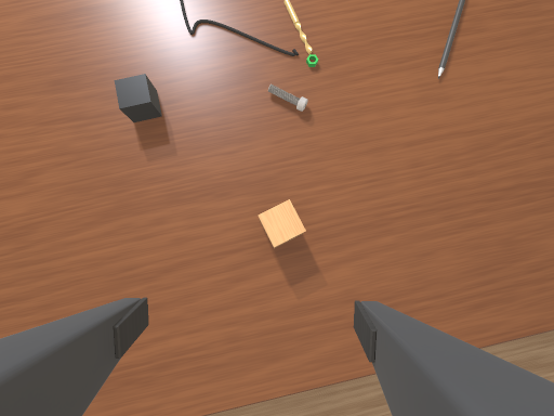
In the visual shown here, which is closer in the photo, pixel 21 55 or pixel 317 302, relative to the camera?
pixel 317 302

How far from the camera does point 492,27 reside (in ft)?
1.31

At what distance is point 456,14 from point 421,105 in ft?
0.44

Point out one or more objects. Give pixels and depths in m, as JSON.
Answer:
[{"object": "nut", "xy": [312, 63], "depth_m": 0.379}, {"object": "pen", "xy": [450, 37], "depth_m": 0.387}, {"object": "bolt", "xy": [289, 98], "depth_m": 0.367}, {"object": "block", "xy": [281, 223], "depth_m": 0.315}, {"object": "cube", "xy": [137, 98], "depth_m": 0.338}]

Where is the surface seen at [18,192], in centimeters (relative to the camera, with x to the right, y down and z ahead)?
(-30.2, -1.8, 35.5)

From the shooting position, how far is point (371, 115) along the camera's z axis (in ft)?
1.23

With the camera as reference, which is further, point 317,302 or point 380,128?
point 380,128

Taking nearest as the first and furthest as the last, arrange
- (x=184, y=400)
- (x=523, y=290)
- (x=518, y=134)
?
(x=184, y=400) < (x=523, y=290) < (x=518, y=134)

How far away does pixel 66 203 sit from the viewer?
1.159 feet

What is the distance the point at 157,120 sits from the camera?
371 mm

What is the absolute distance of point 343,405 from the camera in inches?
21.35

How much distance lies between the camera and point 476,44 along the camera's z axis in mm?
394

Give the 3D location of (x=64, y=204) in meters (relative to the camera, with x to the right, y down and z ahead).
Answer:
(-0.248, -0.004, 0.353)

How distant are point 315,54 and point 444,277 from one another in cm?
30.9

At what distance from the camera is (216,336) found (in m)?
0.33

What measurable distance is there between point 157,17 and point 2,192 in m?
0.28

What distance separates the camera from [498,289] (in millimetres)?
343

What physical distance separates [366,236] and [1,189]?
0.43 m
